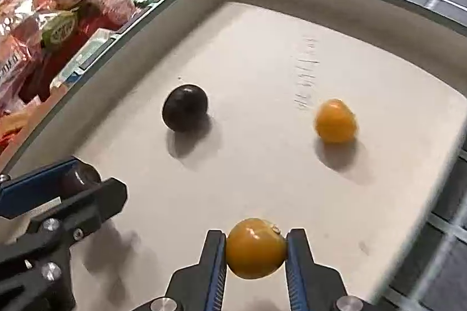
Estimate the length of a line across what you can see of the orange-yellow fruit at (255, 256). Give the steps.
Actual size ≈ 2.1 cm
Endpoints: (254, 279), (257, 218)
Size in the image = √((257 - 254)² + (279 - 218)²) = 61 px
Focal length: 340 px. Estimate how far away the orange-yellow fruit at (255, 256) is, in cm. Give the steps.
Distance = focal length × actual size / size in the image = 340 × 2.1 / 61 = 11.7 cm
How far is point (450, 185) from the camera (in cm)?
15.5
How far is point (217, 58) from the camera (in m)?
0.23
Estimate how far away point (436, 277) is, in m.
0.14
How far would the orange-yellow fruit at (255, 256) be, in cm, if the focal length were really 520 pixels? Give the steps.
Distance = focal length × actual size / size in the image = 520 × 2.1 / 61 = 17.9 cm
